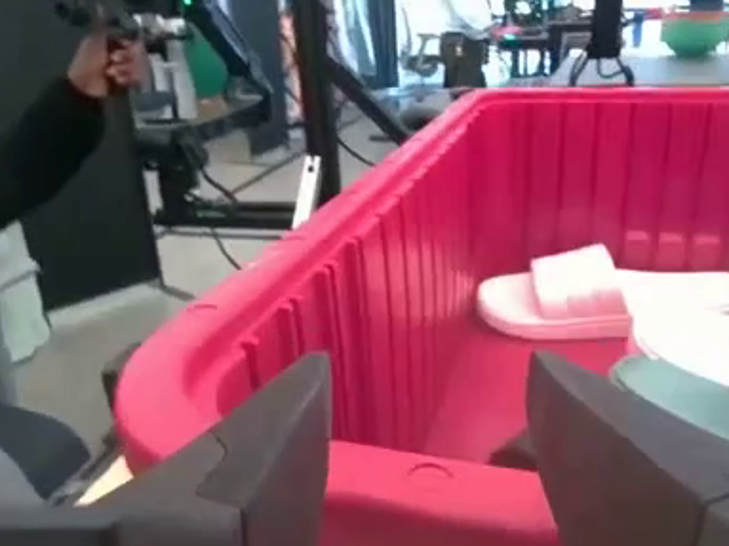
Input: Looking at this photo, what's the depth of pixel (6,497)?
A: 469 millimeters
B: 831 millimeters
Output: B
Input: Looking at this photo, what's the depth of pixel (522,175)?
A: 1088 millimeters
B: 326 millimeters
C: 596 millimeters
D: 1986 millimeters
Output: C
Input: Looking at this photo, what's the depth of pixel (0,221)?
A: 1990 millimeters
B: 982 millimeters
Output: B
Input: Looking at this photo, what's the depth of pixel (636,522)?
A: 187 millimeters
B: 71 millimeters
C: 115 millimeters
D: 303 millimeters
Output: B
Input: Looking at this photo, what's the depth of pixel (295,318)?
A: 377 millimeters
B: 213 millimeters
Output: B
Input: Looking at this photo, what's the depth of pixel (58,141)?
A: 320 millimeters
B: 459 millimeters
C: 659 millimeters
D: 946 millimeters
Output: D
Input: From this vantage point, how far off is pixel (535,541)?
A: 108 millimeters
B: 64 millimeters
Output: A
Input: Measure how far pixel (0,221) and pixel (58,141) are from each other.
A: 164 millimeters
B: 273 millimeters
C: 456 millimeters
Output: A
